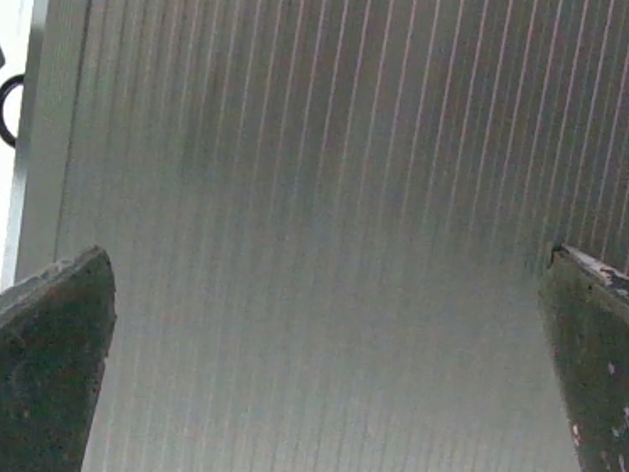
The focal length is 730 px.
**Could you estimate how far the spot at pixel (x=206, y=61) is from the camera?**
It's 0.164 m away.

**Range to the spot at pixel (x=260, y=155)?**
0.164 m from the camera.

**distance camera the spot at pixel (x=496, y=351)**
About 0.158 m from the camera.

